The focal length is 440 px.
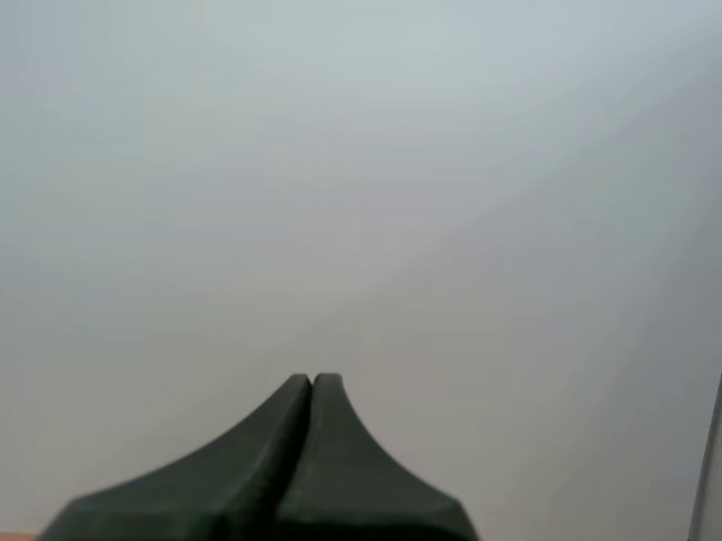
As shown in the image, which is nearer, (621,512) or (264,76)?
(264,76)

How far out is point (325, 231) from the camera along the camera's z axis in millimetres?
471

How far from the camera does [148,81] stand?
1.469 ft

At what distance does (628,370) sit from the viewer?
19.18 inches

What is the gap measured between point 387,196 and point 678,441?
1.429 feet

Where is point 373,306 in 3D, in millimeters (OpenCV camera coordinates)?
(11, 34, 481)

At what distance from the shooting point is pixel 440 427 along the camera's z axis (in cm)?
49.8

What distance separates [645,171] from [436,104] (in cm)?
23.5

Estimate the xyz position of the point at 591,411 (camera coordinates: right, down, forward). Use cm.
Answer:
(25.9, 15.6, 49.4)

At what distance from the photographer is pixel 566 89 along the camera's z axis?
451 mm

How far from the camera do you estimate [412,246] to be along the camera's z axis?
0.472 metres

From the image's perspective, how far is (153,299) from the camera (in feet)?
1.580

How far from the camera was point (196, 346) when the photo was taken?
1.602 ft

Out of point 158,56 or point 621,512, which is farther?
point 621,512

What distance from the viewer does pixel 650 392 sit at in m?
0.490

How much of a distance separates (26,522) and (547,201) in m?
0.707

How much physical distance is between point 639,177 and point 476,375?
276 mm

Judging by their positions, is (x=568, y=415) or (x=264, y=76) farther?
(x=568, y=415)

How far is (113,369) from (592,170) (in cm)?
57.2

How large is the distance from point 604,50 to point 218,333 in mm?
508

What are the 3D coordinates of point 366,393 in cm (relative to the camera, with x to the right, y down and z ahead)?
(0.3, 13.4, 49.3)
